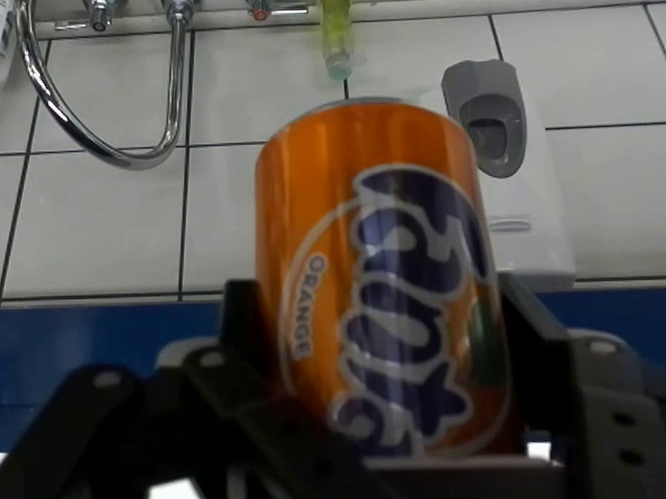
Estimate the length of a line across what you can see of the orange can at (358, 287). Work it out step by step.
Actual size ≈ 5.0 cm
Edge pixels: (261, 304), (493, 266)
Size in pixels = √((493 - 261)² + (304 - 266)²) = 235 px
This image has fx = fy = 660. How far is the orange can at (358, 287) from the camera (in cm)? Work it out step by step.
Distance = focal length × actual size / size in pixels = 660 × 5.0 / 235 = 14.0 cm
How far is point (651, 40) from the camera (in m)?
0.863
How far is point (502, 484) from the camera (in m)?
0.091
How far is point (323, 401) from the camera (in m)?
0.128
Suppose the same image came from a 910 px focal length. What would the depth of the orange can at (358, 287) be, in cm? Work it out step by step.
Distance = focal length × actual size / size in pixels = 910 × 5.0 / 235 = 19.4 cm
